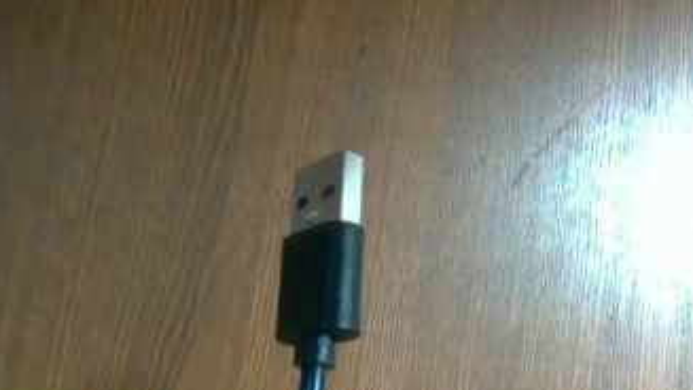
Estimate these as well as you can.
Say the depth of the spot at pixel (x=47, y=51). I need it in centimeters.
34.4 centimeters

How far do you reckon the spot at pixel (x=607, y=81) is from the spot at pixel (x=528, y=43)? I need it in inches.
1.8 inches

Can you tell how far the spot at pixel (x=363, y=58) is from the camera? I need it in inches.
14.2 inches

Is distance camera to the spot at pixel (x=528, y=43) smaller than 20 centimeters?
No

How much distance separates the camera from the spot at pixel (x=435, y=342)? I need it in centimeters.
33.9 centimeters

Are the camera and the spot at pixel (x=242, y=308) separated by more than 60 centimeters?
No

